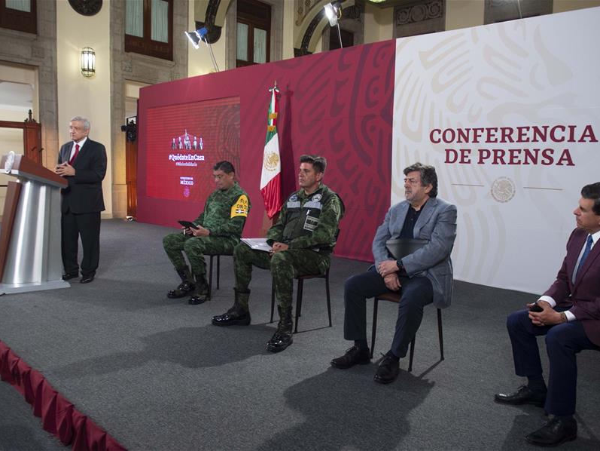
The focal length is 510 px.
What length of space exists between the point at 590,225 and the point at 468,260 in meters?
2.97

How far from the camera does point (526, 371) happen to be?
7.46ft

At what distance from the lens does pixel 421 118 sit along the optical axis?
17.3ft

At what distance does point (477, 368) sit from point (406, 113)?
335 centimetres

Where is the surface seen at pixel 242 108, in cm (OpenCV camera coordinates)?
(-83, -168, 735)

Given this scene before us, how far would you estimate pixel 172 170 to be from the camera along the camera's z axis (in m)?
8.76

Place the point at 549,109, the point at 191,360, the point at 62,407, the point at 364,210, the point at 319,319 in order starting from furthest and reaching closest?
the point at 364,210 > the point at 549,109 > the point at 319,319 > the point at 191,360 > the point at 62,407

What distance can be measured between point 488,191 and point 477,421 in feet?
10.1

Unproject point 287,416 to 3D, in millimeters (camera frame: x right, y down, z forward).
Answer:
(-49, 789, 2115)

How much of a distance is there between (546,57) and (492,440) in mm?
3638

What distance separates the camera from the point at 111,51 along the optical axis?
986 centimetres

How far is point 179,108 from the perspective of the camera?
860 centimetres

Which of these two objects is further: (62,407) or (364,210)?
(364,210)

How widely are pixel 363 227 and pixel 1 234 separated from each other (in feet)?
11.8

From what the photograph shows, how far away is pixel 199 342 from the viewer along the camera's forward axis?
3.03 meters

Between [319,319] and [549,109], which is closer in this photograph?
[319,319]

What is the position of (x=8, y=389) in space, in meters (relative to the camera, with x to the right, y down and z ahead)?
(-1.37, 0.77, 2.45)

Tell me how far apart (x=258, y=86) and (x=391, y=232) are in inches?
188

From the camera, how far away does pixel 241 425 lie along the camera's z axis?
6.67ft

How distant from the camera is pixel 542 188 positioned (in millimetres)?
4444

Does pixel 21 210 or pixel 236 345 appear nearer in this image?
pixel 236 345

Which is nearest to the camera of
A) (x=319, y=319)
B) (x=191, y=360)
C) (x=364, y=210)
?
(x=191, y=360)

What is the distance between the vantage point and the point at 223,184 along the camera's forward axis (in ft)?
13.0
